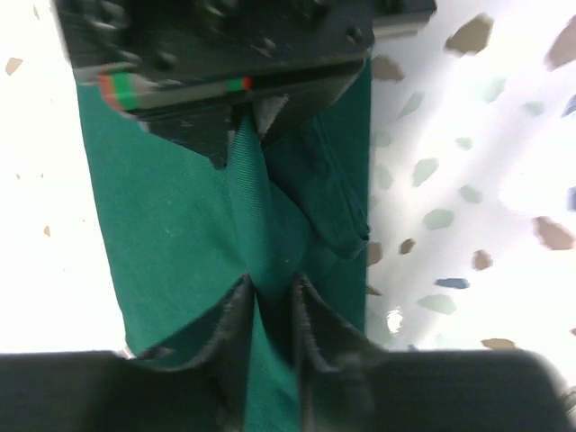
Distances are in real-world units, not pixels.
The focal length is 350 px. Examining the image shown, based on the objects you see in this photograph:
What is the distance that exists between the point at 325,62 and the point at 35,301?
44.5 cm

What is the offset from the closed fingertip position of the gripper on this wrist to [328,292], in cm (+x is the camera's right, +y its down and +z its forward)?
(2.5, 1.1, 2.1)

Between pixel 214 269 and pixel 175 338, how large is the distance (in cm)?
11.6

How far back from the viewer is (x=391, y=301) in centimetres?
20.9

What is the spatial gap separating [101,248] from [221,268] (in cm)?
17.8

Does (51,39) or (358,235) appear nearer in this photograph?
(358,235)

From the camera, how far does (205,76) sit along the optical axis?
0.226ft

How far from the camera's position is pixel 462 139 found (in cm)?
17.2

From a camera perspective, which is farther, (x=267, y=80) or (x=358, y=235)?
(x=358, y=235)

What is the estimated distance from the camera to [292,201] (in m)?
0.15

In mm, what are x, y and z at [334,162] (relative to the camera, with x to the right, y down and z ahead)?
(20, -27, 170)

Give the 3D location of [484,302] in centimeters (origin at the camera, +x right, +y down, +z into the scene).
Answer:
(10.3, 4.5, 18.7)

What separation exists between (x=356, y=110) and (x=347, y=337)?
0.13m

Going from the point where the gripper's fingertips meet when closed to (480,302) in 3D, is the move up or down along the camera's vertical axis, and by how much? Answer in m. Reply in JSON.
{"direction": "down", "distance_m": 0.021}

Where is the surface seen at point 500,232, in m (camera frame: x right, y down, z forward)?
(0.104, 0.007, 0.175)

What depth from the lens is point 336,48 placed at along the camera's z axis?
75 millimetres

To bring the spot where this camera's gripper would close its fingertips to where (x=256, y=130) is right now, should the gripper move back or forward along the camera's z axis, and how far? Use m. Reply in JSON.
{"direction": "back", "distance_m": 0.031}

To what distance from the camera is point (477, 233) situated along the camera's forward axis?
0.591 ft

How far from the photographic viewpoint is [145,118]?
0.08 meters

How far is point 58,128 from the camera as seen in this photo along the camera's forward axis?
294mm

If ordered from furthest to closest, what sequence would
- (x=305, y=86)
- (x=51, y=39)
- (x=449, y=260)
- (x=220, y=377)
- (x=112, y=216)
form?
(x=51, y=39) → (x=112, y=216) → (x=449, y=260) → (x=305, y=86) → (x=220, y=377)

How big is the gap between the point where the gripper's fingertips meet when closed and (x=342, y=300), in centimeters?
4.6

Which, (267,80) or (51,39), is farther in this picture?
(51,39)

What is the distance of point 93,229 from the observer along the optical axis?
1.013ft

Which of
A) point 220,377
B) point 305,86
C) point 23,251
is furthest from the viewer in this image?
point 23,251

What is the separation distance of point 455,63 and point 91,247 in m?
0.32
